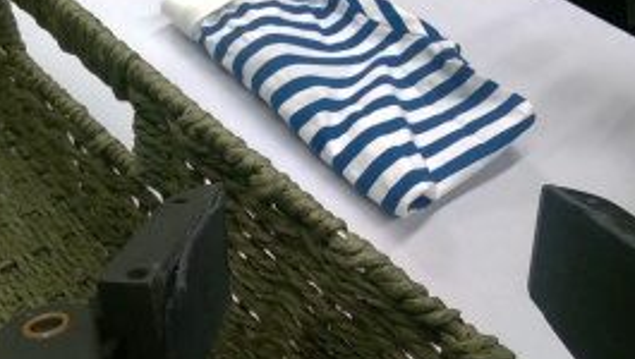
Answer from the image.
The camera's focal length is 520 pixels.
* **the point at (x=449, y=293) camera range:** 26.4cm.
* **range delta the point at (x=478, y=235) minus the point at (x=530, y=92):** -12.4cm.
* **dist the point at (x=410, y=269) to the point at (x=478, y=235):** 5.4cm.
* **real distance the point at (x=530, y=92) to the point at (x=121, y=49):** 35.6cm.
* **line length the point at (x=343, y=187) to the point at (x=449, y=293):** 8.3cm.
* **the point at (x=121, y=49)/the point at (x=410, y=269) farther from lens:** The point at (x=410, y=269).
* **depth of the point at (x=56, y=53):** 32.6cm.
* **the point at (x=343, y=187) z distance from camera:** 30.0cm.
